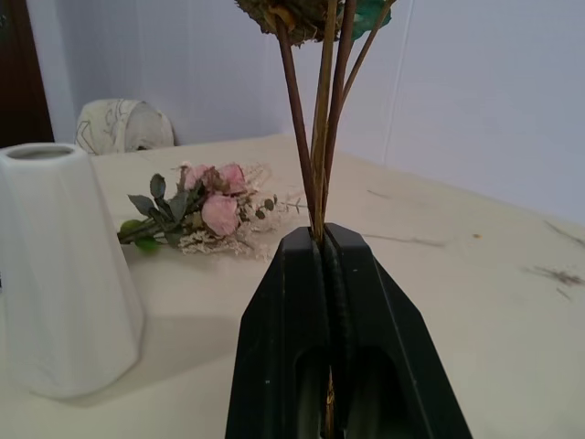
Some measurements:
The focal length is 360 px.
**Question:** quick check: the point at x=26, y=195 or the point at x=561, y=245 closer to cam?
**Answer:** point at x=26, y=195

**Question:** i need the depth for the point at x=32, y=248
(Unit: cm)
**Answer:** 19.1

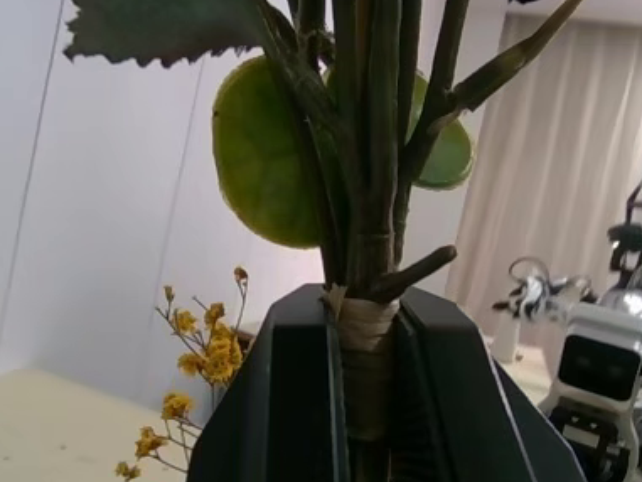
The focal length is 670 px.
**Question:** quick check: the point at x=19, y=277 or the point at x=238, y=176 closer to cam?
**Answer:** point at x=238, y=176

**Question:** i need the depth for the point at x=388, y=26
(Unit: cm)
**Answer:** 8.5

